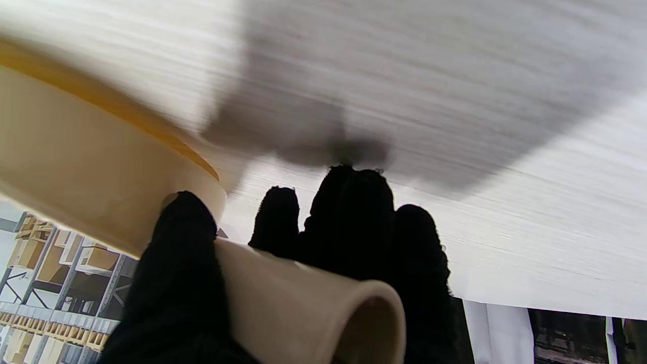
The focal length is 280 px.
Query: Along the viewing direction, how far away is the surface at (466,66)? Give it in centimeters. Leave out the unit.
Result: 6.3
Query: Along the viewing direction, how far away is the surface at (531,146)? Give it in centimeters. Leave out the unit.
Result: 8.3
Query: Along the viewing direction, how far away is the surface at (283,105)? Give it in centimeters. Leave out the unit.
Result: 9.4
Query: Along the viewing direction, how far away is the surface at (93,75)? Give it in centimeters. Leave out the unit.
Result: 10.3
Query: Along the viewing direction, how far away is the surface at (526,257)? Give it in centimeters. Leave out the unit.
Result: 19.2
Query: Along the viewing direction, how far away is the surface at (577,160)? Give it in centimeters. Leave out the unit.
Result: 8.3
